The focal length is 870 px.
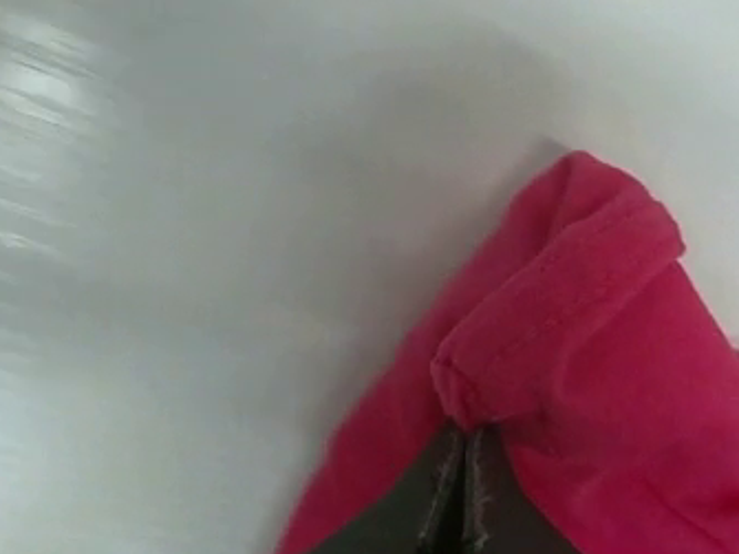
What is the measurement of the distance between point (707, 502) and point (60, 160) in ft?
0.49

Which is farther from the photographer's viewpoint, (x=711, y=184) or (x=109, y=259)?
(x=711, y=184)

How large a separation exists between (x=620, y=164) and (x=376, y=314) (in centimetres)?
5.8

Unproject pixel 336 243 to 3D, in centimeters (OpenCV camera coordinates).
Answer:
(-0.6, -0.6, 16.5)

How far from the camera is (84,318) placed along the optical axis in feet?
0.52

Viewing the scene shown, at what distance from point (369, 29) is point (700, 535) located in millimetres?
130

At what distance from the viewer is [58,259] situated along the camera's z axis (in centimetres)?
15.6

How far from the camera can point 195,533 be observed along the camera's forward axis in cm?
17.2

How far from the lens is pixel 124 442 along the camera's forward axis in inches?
6.50

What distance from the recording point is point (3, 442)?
0.16 m

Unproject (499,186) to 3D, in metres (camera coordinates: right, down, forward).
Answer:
(0.026, -0.018, 0.169)

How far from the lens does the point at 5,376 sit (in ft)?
0.52

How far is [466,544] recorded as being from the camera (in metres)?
0.09

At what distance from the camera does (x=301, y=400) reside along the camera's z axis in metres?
0.17

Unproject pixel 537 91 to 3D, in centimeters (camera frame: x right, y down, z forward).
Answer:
(3.2, -3.6, 16.6)

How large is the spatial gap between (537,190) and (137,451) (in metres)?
0.09

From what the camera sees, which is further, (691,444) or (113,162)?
(691,444)

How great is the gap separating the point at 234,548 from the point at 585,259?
89 millimetres

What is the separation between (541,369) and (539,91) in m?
0.05

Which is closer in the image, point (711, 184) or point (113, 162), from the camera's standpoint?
point (113, 162)

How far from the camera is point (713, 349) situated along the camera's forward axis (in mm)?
170
